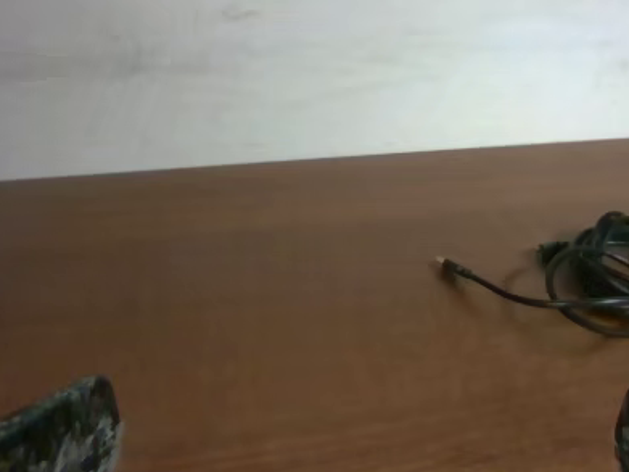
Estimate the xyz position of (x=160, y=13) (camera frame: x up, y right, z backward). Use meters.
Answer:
(0.226, -0.155, -0.545)

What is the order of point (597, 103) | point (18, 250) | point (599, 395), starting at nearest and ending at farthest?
1. point (599, 395)
2. point (18, 250)
3. point (597, 103)

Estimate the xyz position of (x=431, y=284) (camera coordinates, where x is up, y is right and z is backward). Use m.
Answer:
(-0.040, 0.097, -0.424)

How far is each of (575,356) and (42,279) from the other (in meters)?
0.43

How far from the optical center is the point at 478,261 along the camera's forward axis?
444mm

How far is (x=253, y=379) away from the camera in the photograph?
1.176ft

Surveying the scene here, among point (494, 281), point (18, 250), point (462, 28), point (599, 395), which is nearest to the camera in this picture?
point (599, 395)

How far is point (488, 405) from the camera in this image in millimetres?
320

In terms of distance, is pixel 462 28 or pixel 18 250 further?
pixel 462 28

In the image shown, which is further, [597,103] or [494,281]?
[597,103]

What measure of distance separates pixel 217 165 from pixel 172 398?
0.35 metres

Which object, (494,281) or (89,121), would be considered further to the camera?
(89,121)

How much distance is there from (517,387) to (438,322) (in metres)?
0.08

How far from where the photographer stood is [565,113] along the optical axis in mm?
613

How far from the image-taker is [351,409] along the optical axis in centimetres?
32.8

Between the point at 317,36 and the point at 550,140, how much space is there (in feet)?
1.05

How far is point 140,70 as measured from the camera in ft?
1.89

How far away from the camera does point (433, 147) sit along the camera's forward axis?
0.63 m

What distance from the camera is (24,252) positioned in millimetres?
513

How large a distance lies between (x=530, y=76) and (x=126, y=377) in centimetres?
52.1

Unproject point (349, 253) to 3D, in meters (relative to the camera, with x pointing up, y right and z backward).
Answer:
(-0.016, 0.033, -0.469)

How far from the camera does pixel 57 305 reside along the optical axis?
44.2cm

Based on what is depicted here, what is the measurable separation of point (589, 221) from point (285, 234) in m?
0.29
